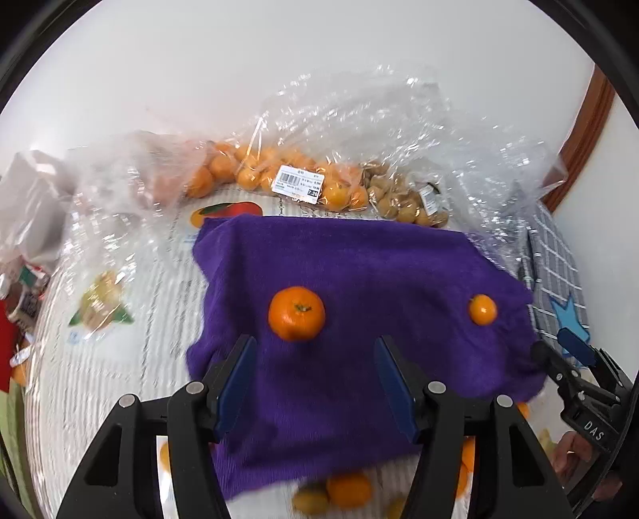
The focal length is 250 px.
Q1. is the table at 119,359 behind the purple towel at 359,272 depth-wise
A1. No

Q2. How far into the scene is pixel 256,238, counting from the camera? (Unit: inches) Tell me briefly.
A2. From where the picture was taken, pixel 256,238 is about 8.5 in away.

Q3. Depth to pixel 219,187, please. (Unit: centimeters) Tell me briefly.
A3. Measured from the camera, pixel 219,187 is 29.3 cm away.

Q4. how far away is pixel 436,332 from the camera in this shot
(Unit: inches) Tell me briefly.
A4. The distance from the camera to pixel 436,332 is 8.5 in.

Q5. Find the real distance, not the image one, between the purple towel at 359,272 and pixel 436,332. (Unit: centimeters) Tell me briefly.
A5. The vector from the purple towel at 359,272 to pixel 436,332 has a length of 9.9 cm.

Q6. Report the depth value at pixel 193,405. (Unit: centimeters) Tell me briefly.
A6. The z-distance from the camera to pixel 193,405 is 6.3 cm.

